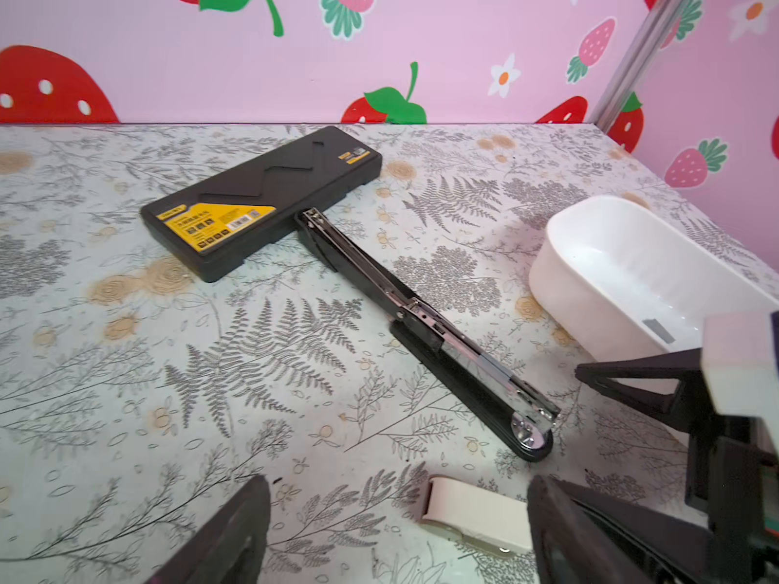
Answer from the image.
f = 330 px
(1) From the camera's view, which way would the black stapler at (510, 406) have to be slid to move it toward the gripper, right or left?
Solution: left
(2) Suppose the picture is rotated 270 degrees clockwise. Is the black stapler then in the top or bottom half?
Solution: top
